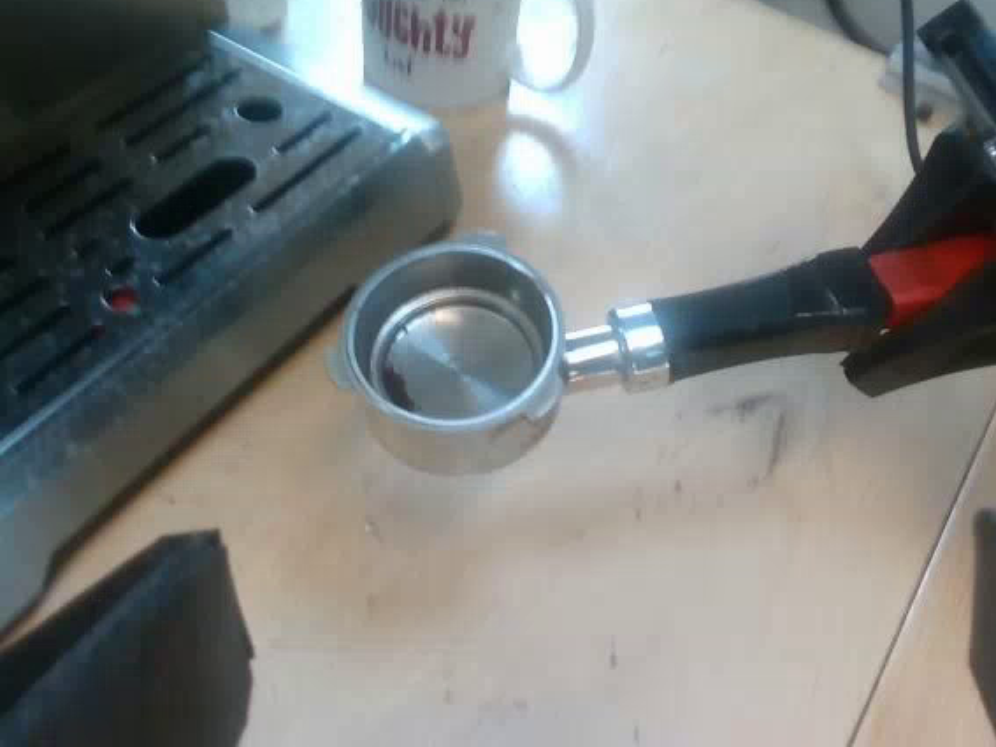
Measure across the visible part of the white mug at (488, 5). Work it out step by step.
True size: about 11.3 cm
Endpoints: (364, 5), (592, 5)
Size in pixels = 592 - 364 = 228 px
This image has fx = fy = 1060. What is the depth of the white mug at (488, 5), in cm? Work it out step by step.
Distance from the camera = focal length * true size / size in pixels = 1060 * 11.3 / 228 = 52.5 cm
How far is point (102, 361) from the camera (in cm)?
35.0
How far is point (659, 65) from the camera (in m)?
0.62
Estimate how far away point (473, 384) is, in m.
0.32
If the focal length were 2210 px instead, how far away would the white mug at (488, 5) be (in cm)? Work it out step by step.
Distance from the camera = focal length * true size / size in pixels = 2210 * 11.3 / 228 = 109.5 cm
